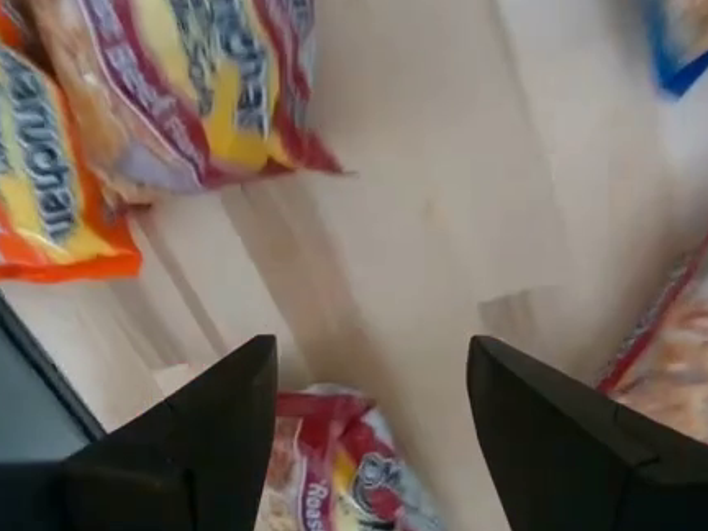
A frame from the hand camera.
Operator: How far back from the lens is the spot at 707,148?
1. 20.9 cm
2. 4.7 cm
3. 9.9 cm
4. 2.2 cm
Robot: 1
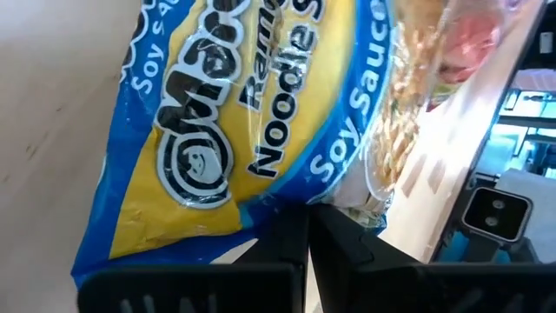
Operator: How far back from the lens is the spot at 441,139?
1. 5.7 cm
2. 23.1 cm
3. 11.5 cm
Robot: 2
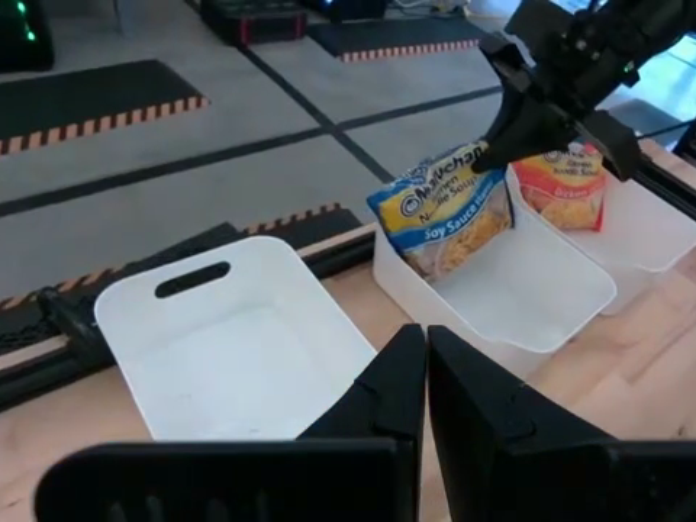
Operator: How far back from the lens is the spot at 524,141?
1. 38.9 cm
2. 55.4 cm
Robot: 1
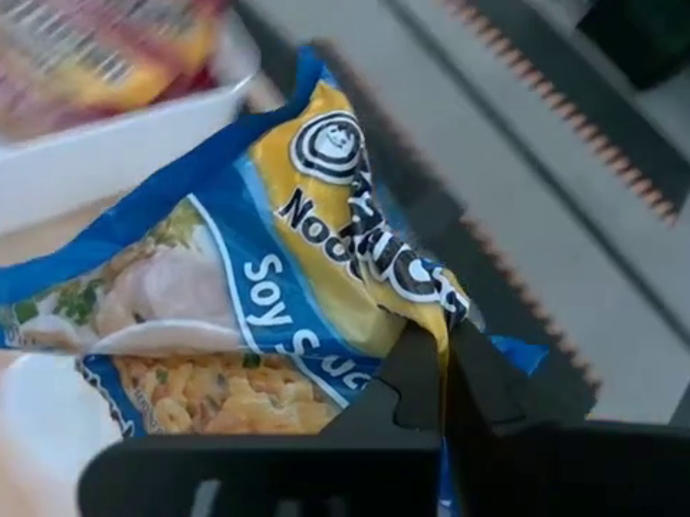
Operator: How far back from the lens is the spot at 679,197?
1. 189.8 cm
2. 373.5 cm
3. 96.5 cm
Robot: 1
